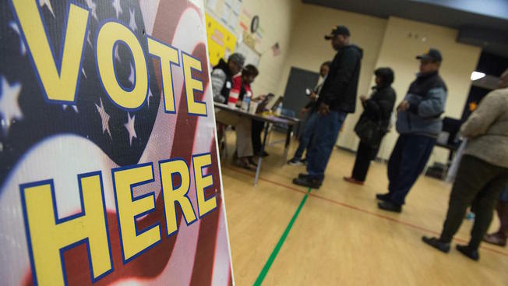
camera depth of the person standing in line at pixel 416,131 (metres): 3.29
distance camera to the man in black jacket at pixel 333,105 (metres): 3.50
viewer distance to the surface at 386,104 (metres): 3.99
